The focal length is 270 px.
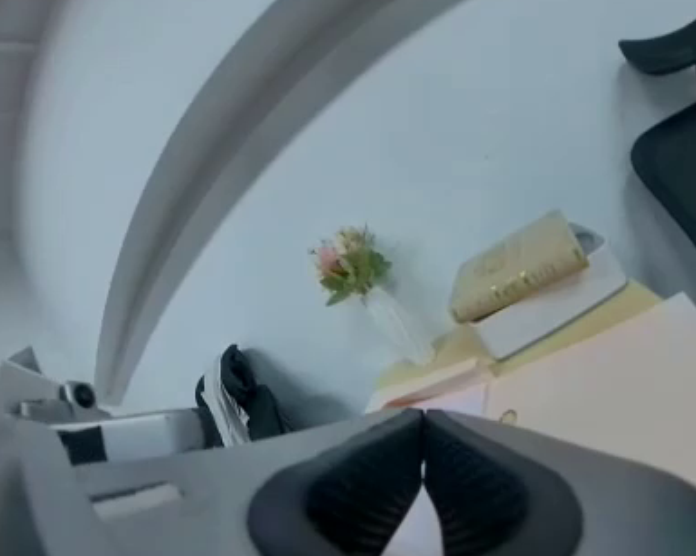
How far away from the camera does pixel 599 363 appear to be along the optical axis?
0.785ft

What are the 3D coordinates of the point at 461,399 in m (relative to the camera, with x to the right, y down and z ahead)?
(0.177, 0.202, 0.395)

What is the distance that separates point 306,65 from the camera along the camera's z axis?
22.38 inches

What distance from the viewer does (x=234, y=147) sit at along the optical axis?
2.329 feet

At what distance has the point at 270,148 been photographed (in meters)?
0.671

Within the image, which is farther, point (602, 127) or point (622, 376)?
point (602, 127)

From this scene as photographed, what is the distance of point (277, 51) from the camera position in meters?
0.529

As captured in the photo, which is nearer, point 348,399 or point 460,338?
point 460,338

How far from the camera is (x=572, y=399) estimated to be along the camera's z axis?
240 millimetres

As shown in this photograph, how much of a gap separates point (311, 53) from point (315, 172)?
0.290 m

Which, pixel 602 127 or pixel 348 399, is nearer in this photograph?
pixel 602 127

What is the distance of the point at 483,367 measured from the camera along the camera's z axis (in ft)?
1.238

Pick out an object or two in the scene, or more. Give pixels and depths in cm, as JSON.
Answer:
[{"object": "folder", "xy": [658, 392], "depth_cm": 15.0}]

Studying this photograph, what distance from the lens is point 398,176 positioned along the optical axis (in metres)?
0.575

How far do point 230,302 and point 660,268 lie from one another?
123.8 cm

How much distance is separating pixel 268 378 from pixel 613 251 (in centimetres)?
111.0

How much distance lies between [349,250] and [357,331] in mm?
282

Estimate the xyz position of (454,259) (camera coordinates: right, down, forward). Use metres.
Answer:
(0.241, -0.044, 0.588)
